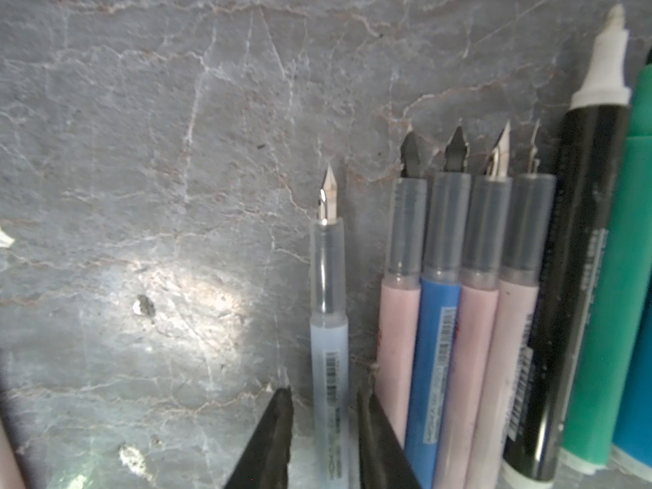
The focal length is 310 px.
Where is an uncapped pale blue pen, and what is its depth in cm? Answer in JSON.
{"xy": [329, 338], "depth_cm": 9.1}
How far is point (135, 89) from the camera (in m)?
0.09
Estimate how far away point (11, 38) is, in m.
0.09
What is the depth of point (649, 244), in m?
0.09
